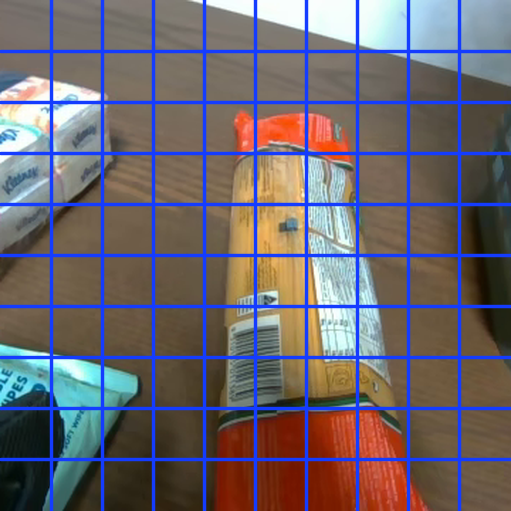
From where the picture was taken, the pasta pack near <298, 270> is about 23.7 centimeters away.
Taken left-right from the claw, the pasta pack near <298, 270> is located 1.0 centimeters to the right.
